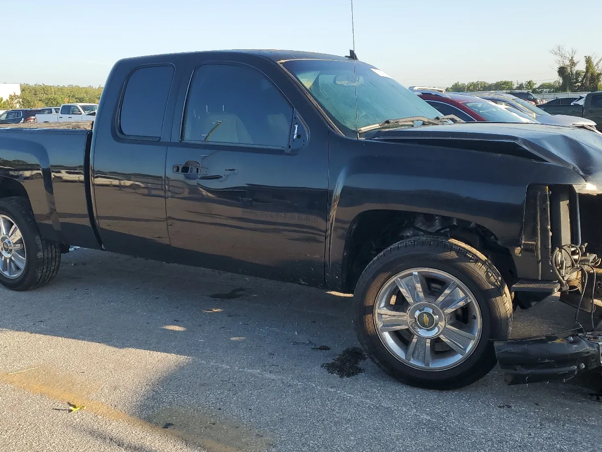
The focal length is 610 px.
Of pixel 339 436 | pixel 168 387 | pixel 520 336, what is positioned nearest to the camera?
pixel 339 436

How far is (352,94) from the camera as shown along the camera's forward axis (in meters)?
4.39

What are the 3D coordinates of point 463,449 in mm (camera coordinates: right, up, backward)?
(786, -1084, -2955)

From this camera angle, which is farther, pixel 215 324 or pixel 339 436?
pixel 215 324

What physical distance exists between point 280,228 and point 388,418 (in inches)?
55.7

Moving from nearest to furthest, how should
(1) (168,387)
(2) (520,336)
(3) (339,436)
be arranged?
(3) (339,436), (1) (168,387), (2) (520,336)

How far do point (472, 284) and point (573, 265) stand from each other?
588 mm

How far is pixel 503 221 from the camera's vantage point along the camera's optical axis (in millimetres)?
3314

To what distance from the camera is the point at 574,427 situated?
3.14 metres

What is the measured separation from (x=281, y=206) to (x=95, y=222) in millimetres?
1818

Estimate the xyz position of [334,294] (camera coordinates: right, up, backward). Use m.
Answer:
(0.30, -0.62, -5.50)

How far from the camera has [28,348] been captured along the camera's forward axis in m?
4.35

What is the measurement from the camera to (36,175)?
5213 millimetres

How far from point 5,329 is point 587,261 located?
4163mm

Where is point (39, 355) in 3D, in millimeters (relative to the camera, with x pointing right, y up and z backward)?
(-1806, -894, -4212)

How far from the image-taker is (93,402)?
353cm

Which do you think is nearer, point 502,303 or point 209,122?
point 502,303

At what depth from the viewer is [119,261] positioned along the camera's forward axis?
6814 millimetres

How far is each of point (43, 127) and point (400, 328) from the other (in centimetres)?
376

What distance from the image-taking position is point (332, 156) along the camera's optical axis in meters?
3.83

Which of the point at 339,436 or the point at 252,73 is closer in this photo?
the point at 339,436

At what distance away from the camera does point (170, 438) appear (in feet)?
10.2

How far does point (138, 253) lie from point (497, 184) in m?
2.83
